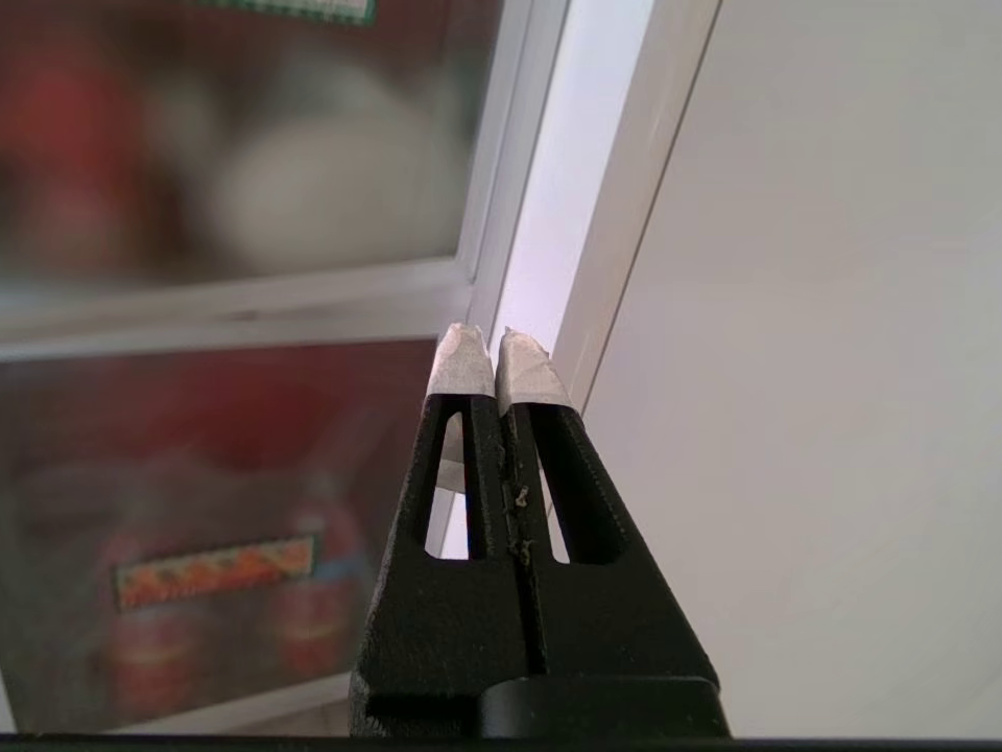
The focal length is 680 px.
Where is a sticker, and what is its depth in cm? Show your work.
Location: (252, 565)
Edges: (116, 589), (315, 556)
Apparent span = √((315 - 116)² + (589 - 556)²) = 202 px
True span ≈ 26.3 cm
Distance from the camera = focal length · true span / apparent span = 680 · 26.3 / 202 = 88.5 cm
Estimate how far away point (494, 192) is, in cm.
73.7
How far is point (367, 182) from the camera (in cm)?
73.4
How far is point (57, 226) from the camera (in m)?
0.630
